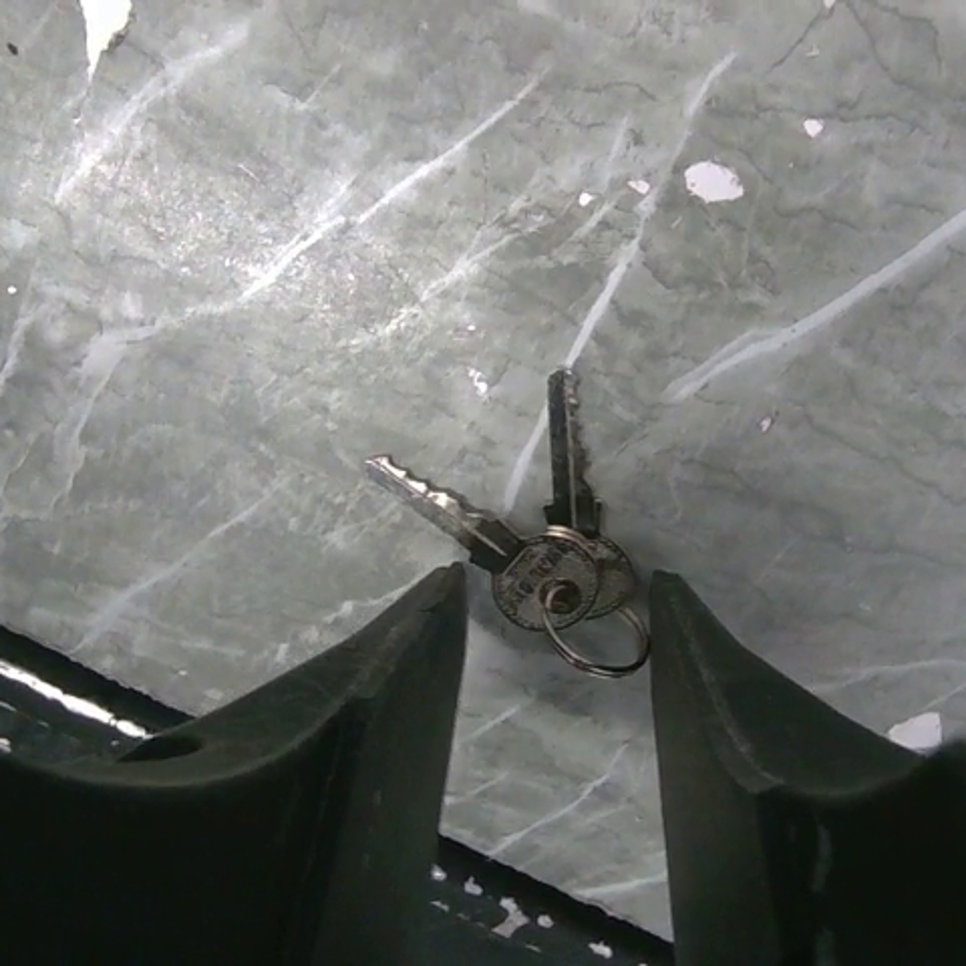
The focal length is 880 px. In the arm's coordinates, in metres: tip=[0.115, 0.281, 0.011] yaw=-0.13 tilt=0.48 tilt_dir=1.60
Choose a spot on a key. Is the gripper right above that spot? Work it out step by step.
Key: at (574, 512)
Spot straight below the gripper: (554, 584)
Error right in the image: about 0.004 m
Error up in the image: about 0.014 m
Image right, in the arm's axes = (cos(yaw), sin(yaw)) = (cos(-0.13), sin(-0.13)) = (0.992, -0.130)
Image up, in the arm's axes = (-sin(yaw), cos(yaw)) = (0.130, 0.992)
Move = error right * image right + error up * image up = 0.004 * (0.992, -0.130) + 0.014 * (0.130, 0.992) = (0.006, 0.013) m
New position = tip + move = (0.115, 0.281) + (0.006, 0.013) = (0.121, 0.294) m
Length of the move = sqrt(0.006^2 + 0.013^2) = 0.014 m
Lined up (within 0.02 m)? 0.014 < 0.02, so yes
